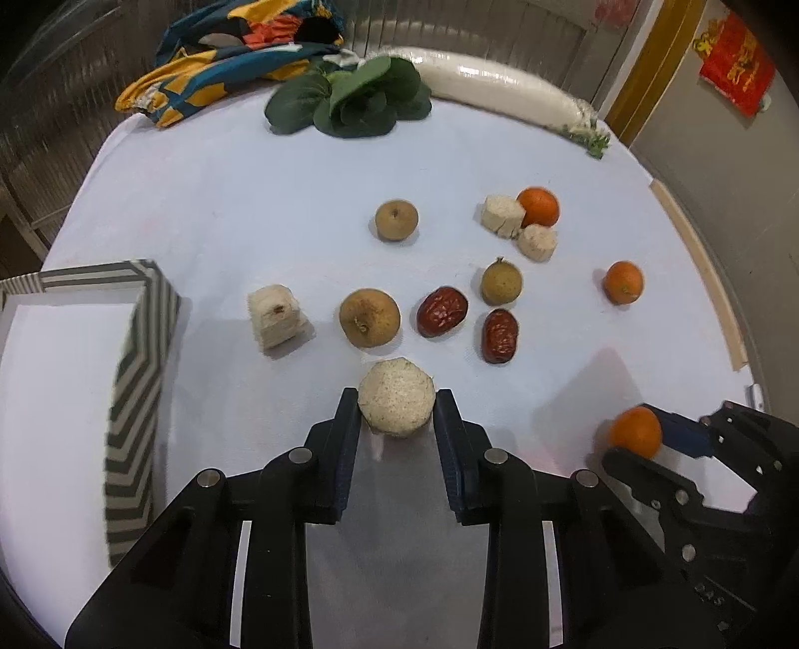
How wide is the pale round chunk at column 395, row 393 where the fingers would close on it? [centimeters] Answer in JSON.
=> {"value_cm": 3}
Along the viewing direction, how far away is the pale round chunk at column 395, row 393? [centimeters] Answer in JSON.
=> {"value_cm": 11}
